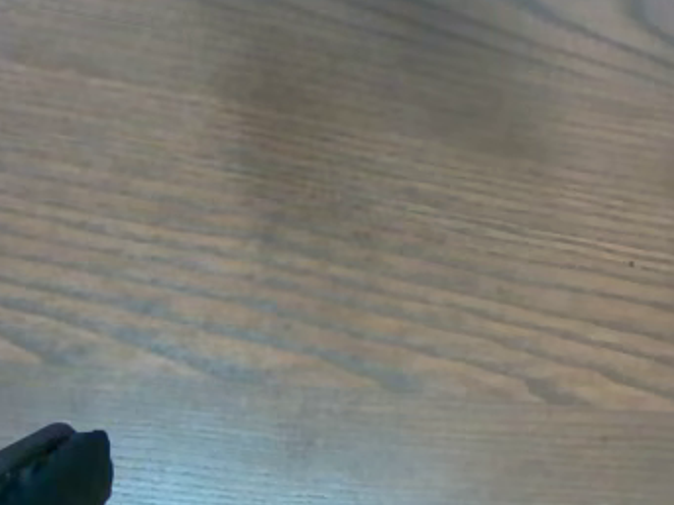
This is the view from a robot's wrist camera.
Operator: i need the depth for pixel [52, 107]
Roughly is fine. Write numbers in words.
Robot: thirty-three centimetres
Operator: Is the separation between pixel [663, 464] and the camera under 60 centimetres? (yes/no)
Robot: yes
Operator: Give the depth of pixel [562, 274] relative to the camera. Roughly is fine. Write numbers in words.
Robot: thirty-five centimetres
